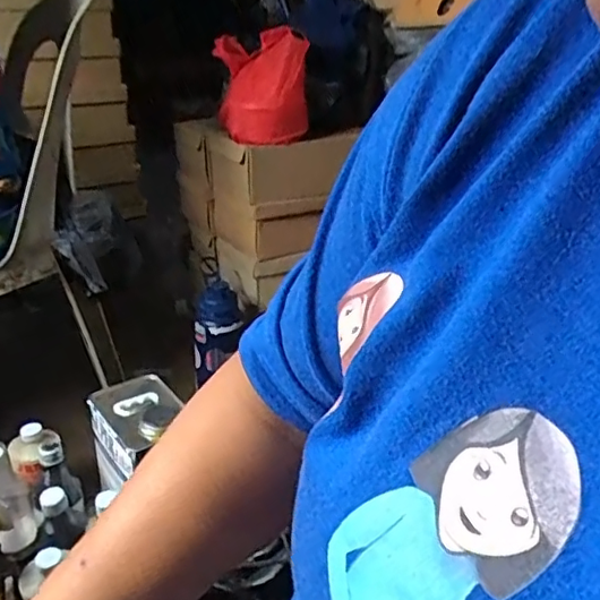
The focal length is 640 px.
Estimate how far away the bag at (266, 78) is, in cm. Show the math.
Edges: (265, 30), (265, 145)
Actual size ≈ 20.3 cm
Size in pixels = 145 - 30 = 115 px
Depth = focal length × actual size / size in pixels = 640 × 20.3 / 115 = 113.0 cm
